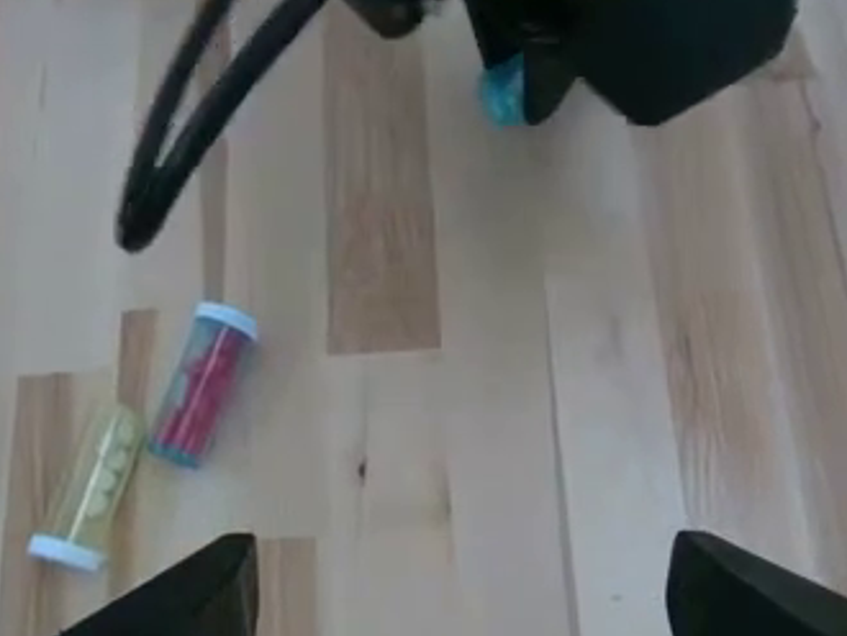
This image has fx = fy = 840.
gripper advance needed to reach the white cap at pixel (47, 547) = 17cm
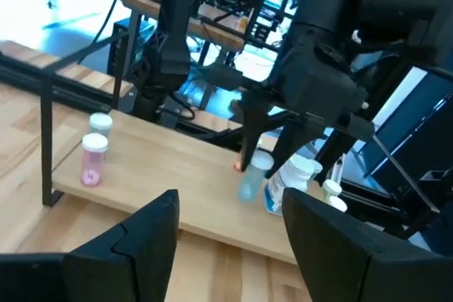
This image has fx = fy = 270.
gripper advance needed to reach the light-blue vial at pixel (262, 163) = 18cm
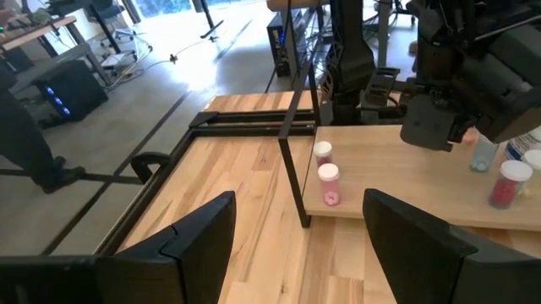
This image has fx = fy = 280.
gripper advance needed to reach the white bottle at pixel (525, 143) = 24cm
